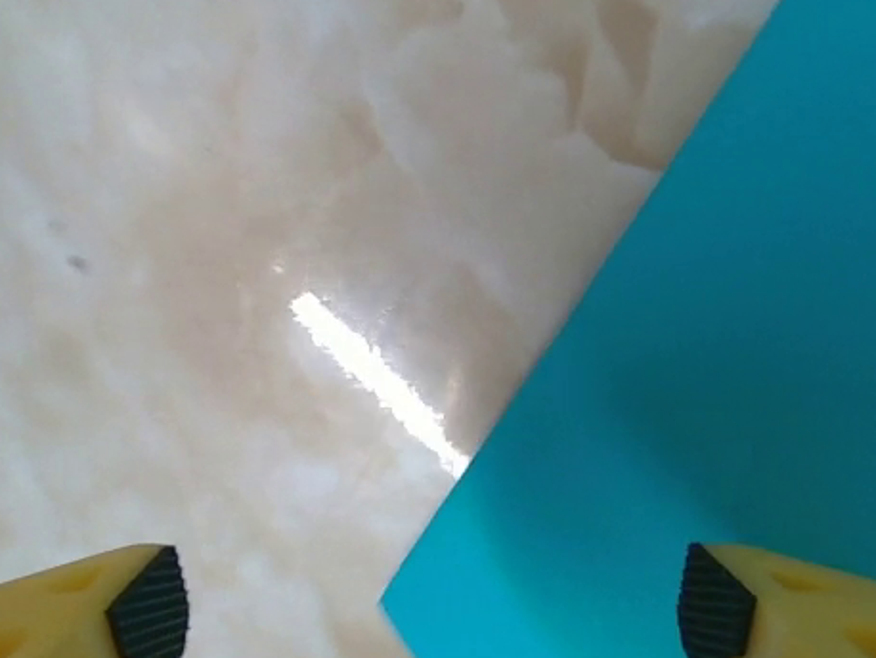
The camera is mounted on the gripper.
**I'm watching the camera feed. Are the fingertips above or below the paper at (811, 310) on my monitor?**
below

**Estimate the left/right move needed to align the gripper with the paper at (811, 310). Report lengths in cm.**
right 5.4 cm

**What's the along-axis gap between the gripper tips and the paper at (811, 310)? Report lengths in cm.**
about 2.7 cm

